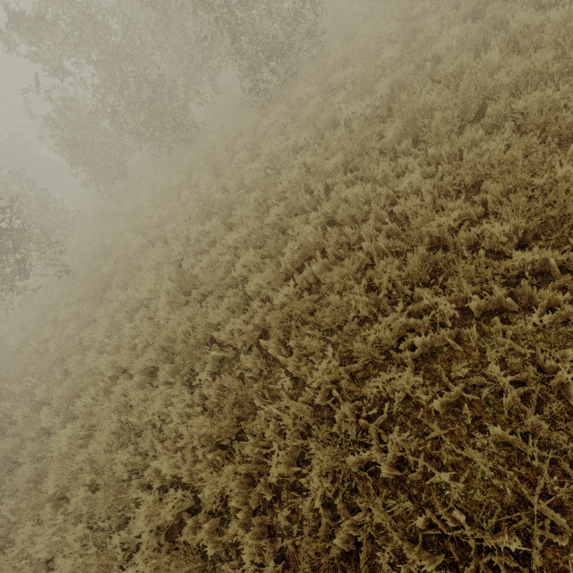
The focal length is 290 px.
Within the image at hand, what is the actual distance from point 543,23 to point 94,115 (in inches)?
500

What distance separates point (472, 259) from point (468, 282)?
1.59 ft

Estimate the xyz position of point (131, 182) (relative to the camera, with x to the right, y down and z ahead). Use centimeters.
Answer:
(-782, -525, 1441)

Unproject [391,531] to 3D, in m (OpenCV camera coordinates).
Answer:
(0.97, 2.26, 2.64)

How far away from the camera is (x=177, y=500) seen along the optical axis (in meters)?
3.95

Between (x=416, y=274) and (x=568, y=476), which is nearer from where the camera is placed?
(x=568, y=476)

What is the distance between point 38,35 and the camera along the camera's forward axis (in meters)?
9.33

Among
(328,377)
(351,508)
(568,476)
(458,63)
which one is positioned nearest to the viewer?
(568,476)

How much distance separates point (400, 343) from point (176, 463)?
3.83m

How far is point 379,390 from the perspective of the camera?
3.67 meters

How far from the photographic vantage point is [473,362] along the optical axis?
329 centimetres

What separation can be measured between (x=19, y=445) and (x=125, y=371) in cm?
317

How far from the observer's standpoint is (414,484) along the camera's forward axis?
3012 millimetres

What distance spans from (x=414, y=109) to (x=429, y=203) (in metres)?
2.27

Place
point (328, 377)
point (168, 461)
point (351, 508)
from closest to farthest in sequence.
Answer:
point (351, 508) < point (328, 377) < point (168, 461)

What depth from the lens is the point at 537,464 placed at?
8.13ft

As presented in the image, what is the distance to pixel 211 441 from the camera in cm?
433

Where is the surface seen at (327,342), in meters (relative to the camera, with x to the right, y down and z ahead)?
(0.63, 0.86, 4.42)

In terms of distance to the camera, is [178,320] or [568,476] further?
[178,320]

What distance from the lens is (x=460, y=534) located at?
2654mm

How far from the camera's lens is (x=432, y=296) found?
12.0ft

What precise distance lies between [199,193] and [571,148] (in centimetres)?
810
